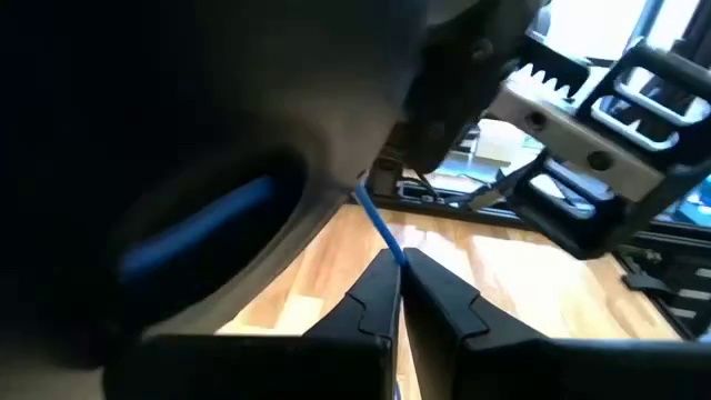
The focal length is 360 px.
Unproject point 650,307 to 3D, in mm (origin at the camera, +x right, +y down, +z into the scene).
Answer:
(360, 128, 439)

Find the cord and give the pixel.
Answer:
(386, 233)

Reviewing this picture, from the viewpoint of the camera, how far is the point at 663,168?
0.104m

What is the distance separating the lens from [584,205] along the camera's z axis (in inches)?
4.81

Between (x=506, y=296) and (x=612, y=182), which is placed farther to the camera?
(x=506, y=296)

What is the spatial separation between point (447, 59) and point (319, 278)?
35.2 cm

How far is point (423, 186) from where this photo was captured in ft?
2.005

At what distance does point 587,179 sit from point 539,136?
22 millimetres

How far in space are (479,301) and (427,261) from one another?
0.076 ft

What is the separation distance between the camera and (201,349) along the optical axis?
0.035 m

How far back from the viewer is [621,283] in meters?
0.476

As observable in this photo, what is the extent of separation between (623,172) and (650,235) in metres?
0.585

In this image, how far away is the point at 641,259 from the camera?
1.839ft

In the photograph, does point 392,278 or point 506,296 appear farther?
point 506,296

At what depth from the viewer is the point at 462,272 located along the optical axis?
464 millimetres

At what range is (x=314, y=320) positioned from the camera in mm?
372

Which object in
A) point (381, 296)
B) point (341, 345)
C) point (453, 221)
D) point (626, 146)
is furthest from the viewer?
point (453, 221)

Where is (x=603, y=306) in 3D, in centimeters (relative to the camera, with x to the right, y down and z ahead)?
(29.8, 12.5, 43.3)
